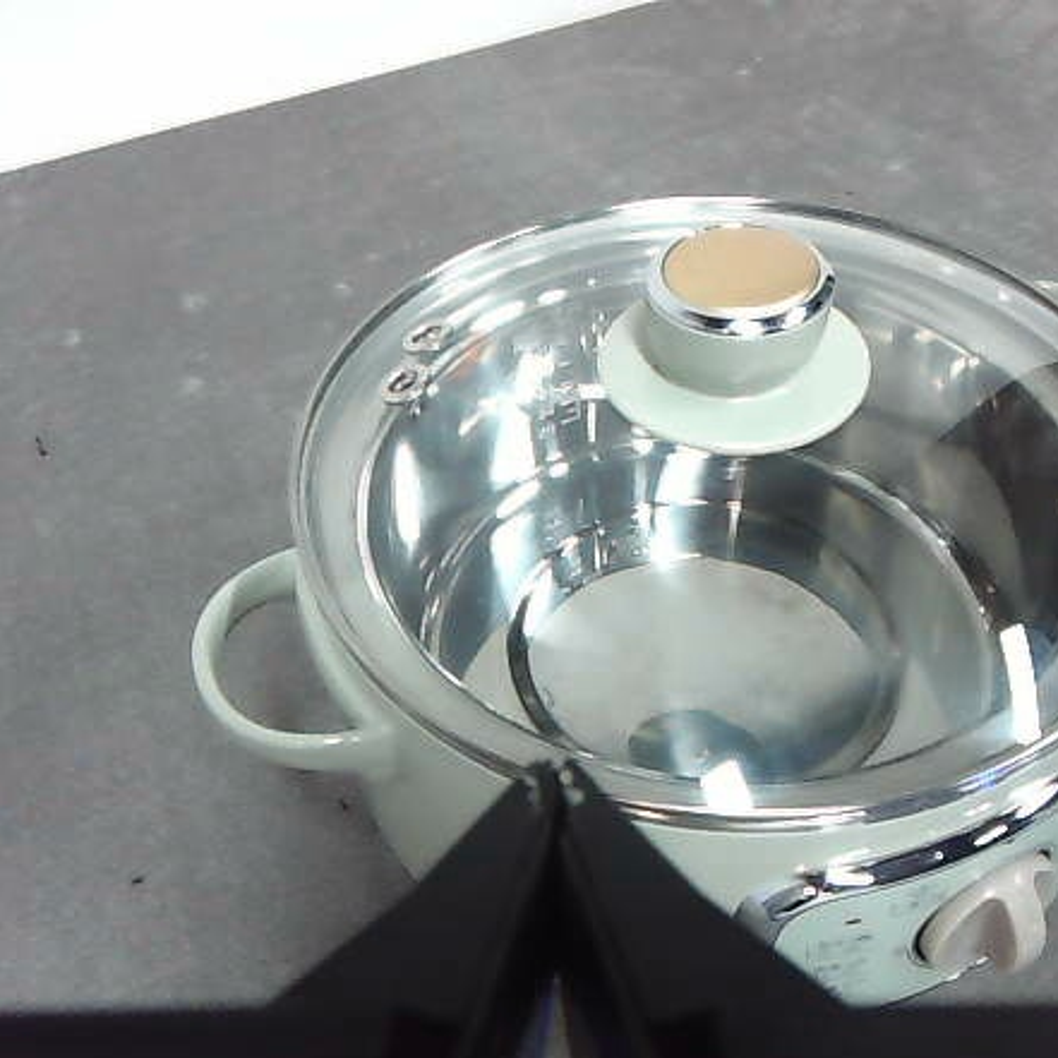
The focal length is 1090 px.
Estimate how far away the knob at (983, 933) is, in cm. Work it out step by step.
Actual size ~ 3.7 cm
Edges: (933, 965), (1055, 889)
Apparent size = sqrt((1055 - 933)**2 + (965 - 889)**2) = 144 px
Distance from the camera = focal length * actual size / apparent size = 1090 * 3.7 / 144 = 28.0 cm
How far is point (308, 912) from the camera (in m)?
0.37
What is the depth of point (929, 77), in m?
0.72
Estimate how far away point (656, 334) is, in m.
0.27
